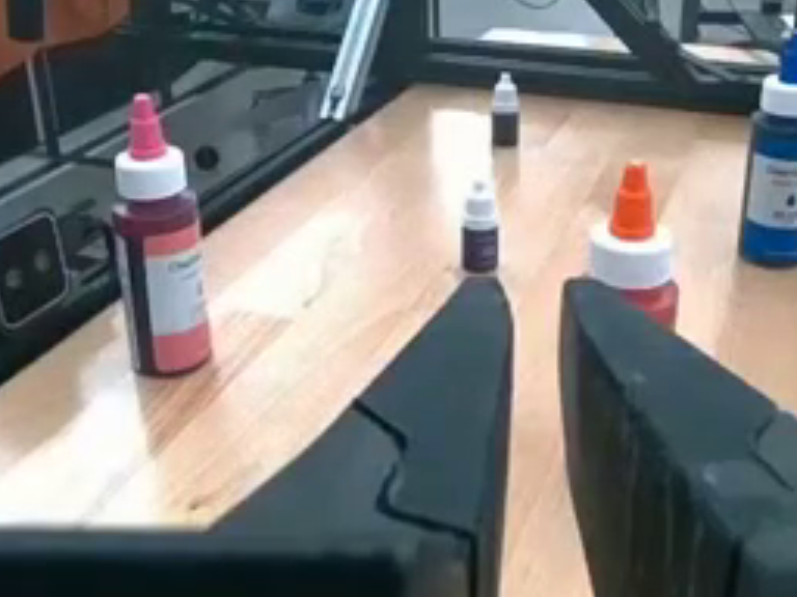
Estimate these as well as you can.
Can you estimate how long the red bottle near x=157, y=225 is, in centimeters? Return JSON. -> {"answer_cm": 12}
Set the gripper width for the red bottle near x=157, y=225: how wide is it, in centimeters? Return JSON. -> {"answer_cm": 3}
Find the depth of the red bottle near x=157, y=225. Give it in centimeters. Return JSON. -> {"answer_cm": 40}
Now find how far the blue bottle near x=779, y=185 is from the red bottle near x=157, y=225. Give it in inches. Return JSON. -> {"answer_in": 12}
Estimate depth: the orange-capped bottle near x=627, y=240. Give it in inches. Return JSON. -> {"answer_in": 13}
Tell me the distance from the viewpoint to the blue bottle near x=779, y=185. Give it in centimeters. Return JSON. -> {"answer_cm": 50}
